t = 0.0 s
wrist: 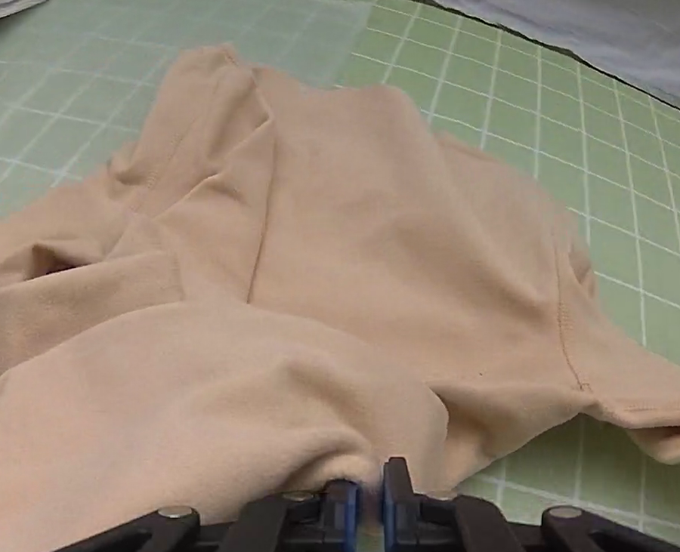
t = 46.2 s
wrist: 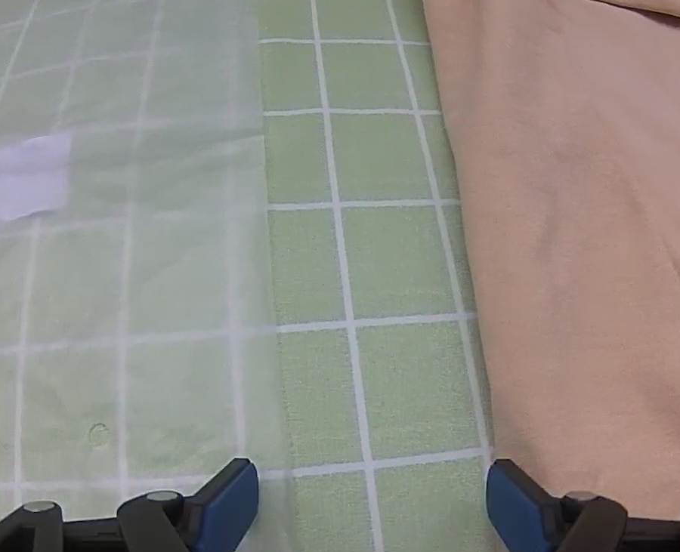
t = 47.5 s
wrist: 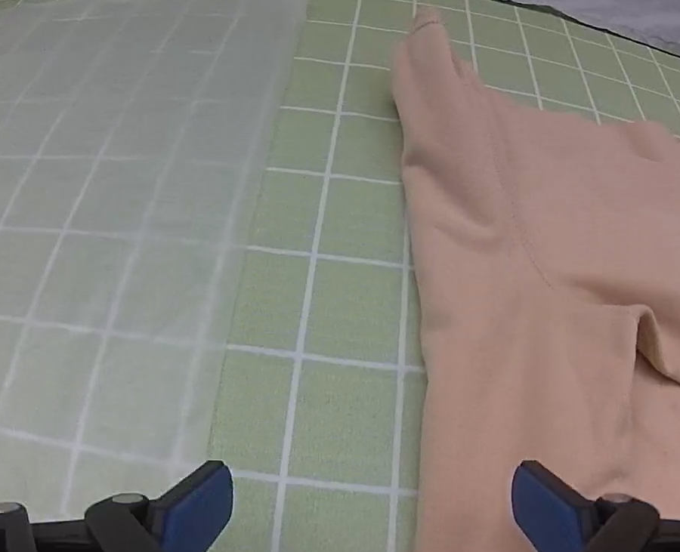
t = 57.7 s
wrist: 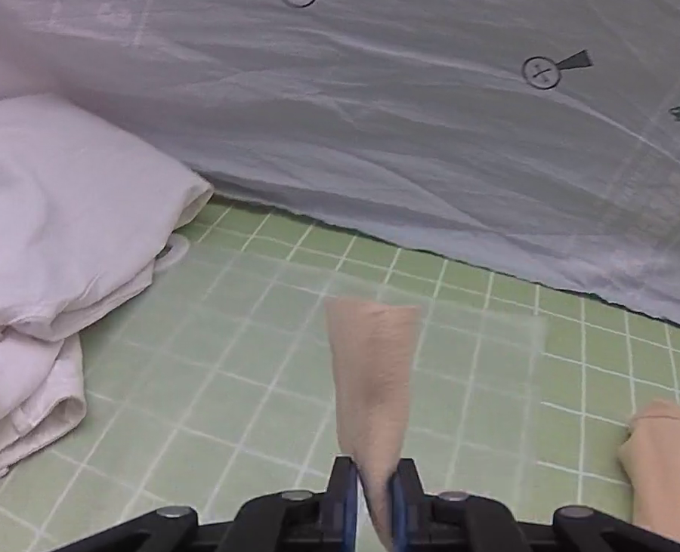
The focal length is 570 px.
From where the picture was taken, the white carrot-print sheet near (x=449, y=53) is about 387 mm away.
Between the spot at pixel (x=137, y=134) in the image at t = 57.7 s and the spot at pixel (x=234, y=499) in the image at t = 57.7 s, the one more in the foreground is the spot at pixel (x=234, y=499) in the image at t = 57.7 s.
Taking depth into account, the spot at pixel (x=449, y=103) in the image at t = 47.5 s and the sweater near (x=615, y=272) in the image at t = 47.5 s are 106 mm apart.
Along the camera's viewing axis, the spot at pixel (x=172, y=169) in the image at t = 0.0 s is 275 mm out.
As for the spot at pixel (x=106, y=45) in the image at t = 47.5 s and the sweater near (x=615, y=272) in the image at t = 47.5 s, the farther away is the spot at pixel (x=106, y=45) in the image at t = 47.5 s.
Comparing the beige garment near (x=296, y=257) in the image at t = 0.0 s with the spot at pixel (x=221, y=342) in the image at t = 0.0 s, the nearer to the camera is the spot at pixel (x=221, y=342) in the image at t = 0.0 s.
